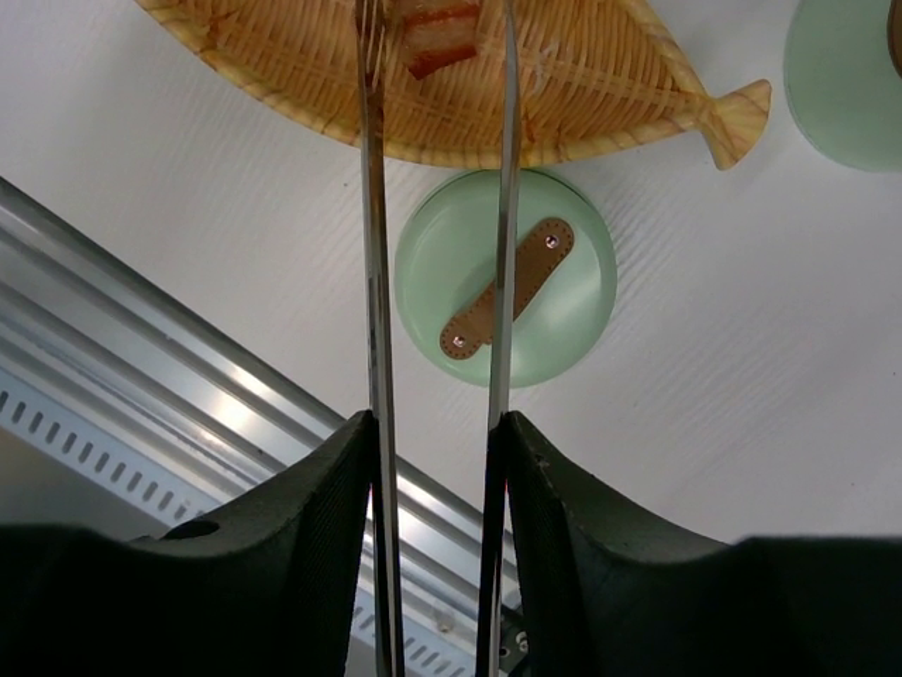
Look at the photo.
* **lateral gap from the jaws to the orange dish at column 592, row 85 (cm; use signs: + is left):** -6
* **the orange dish at column 592, row 85 along-axis offset from the gripper tips (cm):** 15
